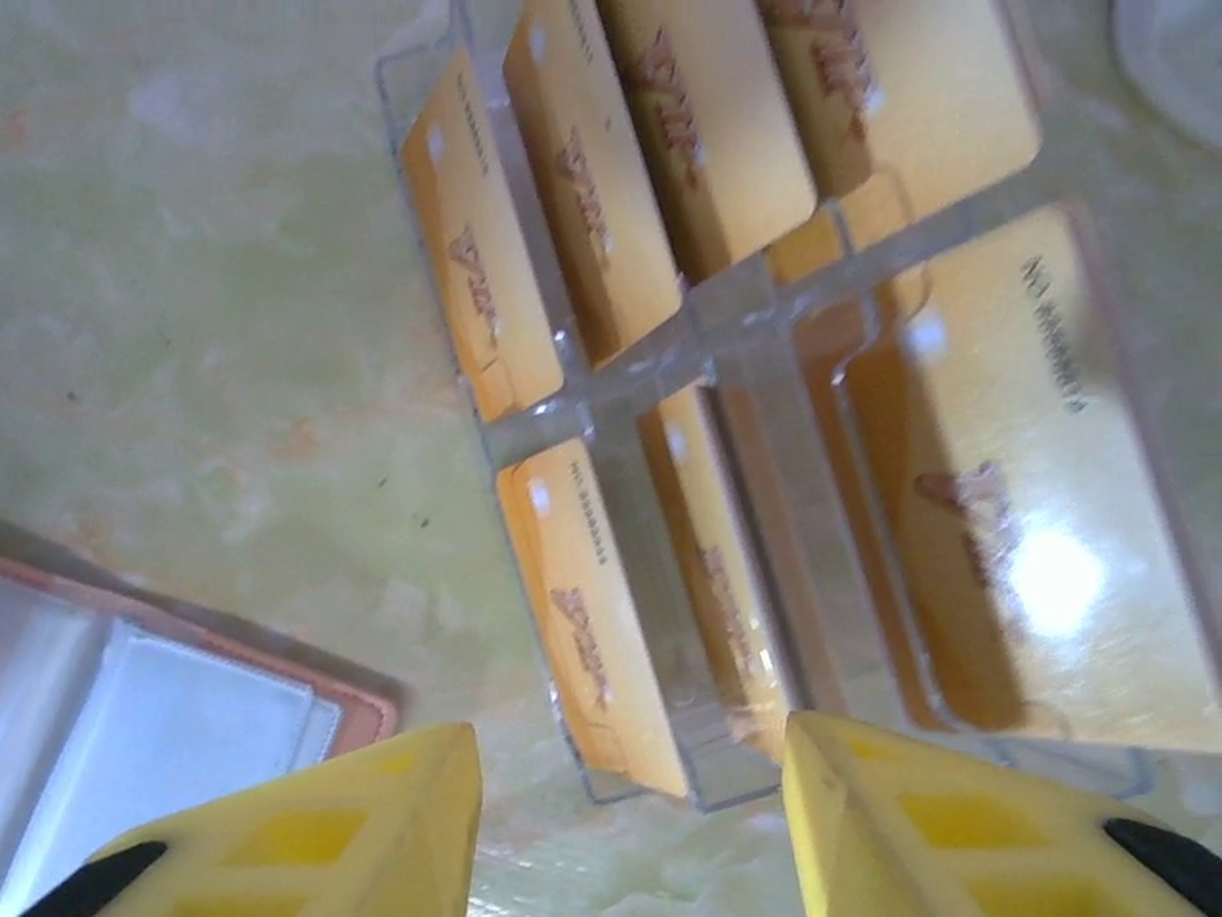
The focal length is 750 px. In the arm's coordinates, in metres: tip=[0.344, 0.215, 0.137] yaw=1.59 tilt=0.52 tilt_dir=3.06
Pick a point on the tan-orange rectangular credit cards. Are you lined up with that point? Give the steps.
Tan-orange rectangular credit cards: pixel (583, 213)
Going straight down, the gripper lands at: (609, 645)
Offset right in the image ≈ -0.004 m
Offset up in the image ≈ 0.101 m
Image right, in the arm's axes = (cos(yaw), sin(yaw)) = (cos(1.59), sin(1.59)) = (-0.019, 1.000)
Image up, in the arm's axes = (-sin(yaw), cos(yaw)) = (-1.000, -0.019)
Move = offset right * image right + offset up * image up = -0.004 * (-0.019, 1.000) + 0.101 * (-1.000, -0.019) = (-0.101, -0.006) m
Goal = tip + move = (0.344, 0.215) + (-0.101, -0.006) = (0.243, 0.209) m
Length of the move = sqrt((-0.101)^2 + (-0.006)^2) = 0.101 m
Lined up (within 0.02 m)? 0.101 >= 0.02, so no
